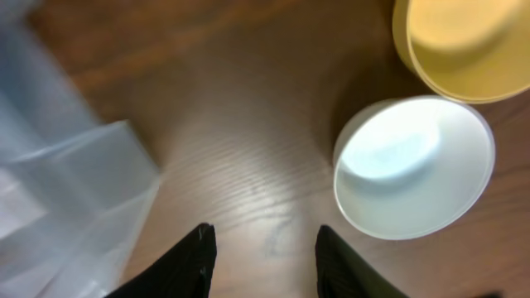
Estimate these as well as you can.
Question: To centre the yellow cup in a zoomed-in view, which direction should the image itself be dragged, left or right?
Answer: left

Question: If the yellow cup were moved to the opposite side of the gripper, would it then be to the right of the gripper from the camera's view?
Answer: no

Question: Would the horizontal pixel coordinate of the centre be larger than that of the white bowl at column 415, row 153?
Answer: no

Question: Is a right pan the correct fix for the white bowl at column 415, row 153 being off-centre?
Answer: yes

